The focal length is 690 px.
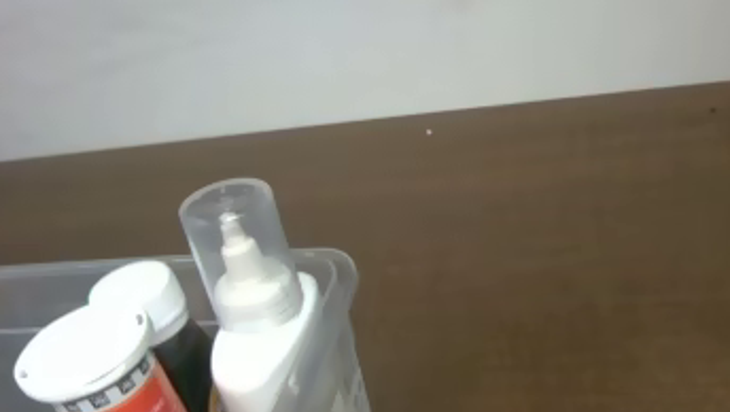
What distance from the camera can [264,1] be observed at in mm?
617

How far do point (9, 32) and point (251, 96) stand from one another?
8.87 inches

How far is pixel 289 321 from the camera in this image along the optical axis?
238 mm

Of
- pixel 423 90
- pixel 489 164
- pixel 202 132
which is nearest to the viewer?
pixel 489 164

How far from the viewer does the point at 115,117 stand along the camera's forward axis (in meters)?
0.712

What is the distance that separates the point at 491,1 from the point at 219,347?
0.428 meters

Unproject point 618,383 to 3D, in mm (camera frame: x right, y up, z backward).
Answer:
(119, -83, -307)

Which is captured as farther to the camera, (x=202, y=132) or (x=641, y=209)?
(x=202, y=132)

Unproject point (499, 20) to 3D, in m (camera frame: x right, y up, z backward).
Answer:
(0.115, 0.158, -0.576)

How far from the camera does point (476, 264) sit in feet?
1.360

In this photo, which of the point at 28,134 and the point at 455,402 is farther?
the point at 28,134

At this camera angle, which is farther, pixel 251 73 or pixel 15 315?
pixel 251 73

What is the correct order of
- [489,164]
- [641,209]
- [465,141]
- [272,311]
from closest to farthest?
[272,311] → [641,209] → [489,164] → [465,141]

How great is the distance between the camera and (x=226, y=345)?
23.3cm

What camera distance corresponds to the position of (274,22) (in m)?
0.625

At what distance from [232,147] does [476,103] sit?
0.745 ft

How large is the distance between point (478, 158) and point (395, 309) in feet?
0.588

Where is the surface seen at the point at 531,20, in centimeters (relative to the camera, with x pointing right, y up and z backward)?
(14.1, 15.7, -56.9)

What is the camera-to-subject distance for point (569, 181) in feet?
1.546

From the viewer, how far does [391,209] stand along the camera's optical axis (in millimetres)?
494

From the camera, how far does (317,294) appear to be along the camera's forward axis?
249 millimetres

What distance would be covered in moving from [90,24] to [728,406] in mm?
612

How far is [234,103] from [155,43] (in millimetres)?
84
